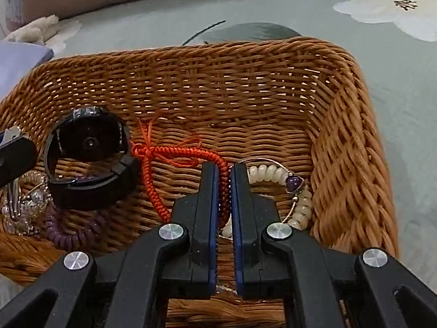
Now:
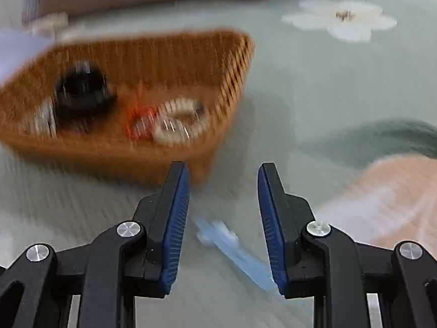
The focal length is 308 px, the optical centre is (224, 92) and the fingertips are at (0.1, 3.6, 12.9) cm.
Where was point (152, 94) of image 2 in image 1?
[193, 138]
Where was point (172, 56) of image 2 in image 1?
[220, 78]
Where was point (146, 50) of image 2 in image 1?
[177, 68]
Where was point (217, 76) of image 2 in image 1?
[297, 112]
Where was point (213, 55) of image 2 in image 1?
[288, 78]
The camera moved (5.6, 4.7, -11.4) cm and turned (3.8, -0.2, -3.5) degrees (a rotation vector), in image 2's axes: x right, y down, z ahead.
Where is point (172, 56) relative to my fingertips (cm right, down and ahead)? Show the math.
In image 1: (220, 78)
Lens distortion: small
Without the rotation = (220, 78) rotated by (-3.8, 0.2, 3.5) degrees = (221, 98)
Disparity in x = 221 - 172 = 49 px
Pixels from centre = 221 - 224 = -3 px
Depth = (focal length × move right - pixels from centre × move ahead) / disparity = (308 × 5.6 - (-3) × (-11.4)) / 49 = (1724.8 - 34.2) / 49 = 1690.6 / 49 = 34.5 cm
Right of the camera = (x - centre x) × depth / focal length = (172 - 224) × 34.5 / 308 = -5.8 cm
Down from the camera = (y - centre y) × depth / focal length = (56 - 92) × 34.5 / 308 = -4.0 cm
Offset = (right, down, depth) - fingertips = (-5.8, -4.0, 34.5) - (0.1, 3.6, 12.9) = (-5.9, -7.6, 21.6) cm
Is that point where the fingertips would close? no
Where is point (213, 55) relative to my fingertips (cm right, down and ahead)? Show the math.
In image 1: (288, 78)
Lens distortion: small
Without the rotation = (288, 78) rotated by (-3.8, 0.2, 3.5) degrees = (289, 102)
Disparity in x = 289 - 213 = 76 px
Pixels from centre = 289 - 224 = 65 px
Depth = (focal length × move right - pixels from centre × move ahead) / disparity = (308 × 5.6 - 65 × (-11.4)) / 76 = (1724.8 - (-741)) / 76 = 2465.8 / 76 = 32.4 cm
Right of the camera = (x - centre x) × depth / focal length = (213 - 224) × 32.4 / 308 = -1.2 cm
Down from the camera = (y - centre y) × depth / focal length = (55 - 92) × 32.4 / 308 = -3.9 cm
Offset = (right, down, depth) - fingertips = (-1.2, -3.9, 32.4) - (0.1, 3.6, 12.9) = (-1.3, -7.5, 19.5) cm
Is that point where the fingertips would close? no
